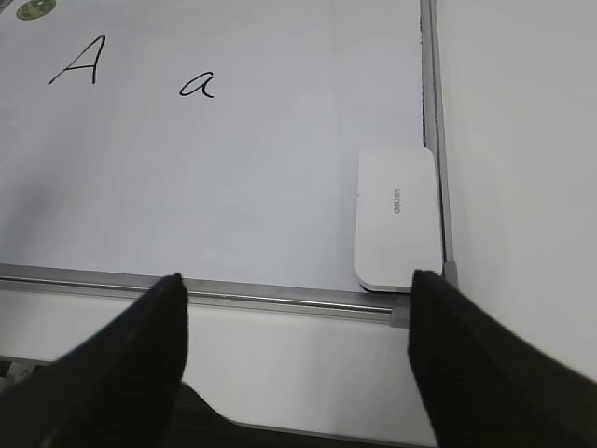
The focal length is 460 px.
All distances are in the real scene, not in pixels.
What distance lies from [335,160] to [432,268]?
0.153 metres

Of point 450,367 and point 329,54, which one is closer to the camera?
point 450,367

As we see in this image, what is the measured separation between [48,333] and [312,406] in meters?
0.215

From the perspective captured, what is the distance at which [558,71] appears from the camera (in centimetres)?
47.6

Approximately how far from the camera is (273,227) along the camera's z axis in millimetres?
396

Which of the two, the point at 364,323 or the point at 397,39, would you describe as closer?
the point at 364,323

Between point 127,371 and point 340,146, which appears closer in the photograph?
point 127,371

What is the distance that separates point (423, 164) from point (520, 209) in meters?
0.091

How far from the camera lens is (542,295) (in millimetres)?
343

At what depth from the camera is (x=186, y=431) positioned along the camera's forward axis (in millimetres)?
313

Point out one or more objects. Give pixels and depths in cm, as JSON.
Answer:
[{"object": "eraser", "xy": [397, 219], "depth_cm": 34.7}, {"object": "board", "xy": [233, 186], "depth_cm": 42.6}]

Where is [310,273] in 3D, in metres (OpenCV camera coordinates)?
(0.008, 0.053, 0.368)

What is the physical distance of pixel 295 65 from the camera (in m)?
0.516

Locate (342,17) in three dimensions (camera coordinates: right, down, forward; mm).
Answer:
(51, -230, 558)

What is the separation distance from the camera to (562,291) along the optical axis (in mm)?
344

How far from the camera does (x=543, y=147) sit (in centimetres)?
42.2

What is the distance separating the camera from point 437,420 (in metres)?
0.101

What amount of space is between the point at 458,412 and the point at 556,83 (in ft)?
1.545
